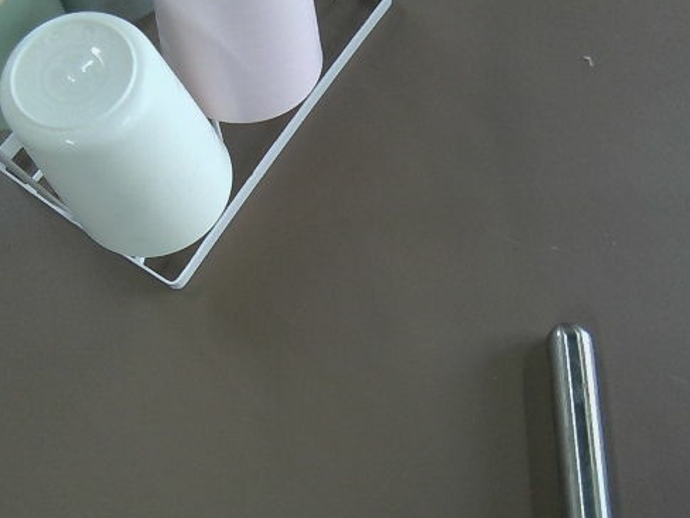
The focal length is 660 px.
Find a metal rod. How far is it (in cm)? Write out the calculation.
Location: (581, 440)
Opposite edges: (563, 484), (607, 480)
Size in pixels = √((607 − 563)² + (484 − 480)²) = 44 px
Physical size ≈ 2.3 cm
Depth = focal length × physical size / size in pixels = 660 × 2.3 / 44 = 34.5 cm
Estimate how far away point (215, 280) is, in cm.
37.8
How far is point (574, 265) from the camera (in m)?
0.39
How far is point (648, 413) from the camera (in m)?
0.37
